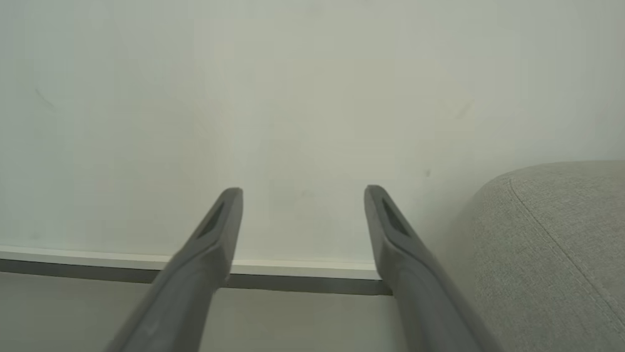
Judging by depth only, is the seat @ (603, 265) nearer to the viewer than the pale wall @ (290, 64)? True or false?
true
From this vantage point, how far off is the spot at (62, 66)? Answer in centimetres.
39.9 cm
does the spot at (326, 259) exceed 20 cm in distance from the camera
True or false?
true
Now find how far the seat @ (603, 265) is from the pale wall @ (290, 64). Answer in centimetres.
33.7 cm
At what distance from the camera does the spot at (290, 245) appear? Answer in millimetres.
503 mm
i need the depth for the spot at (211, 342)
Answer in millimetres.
463 mm
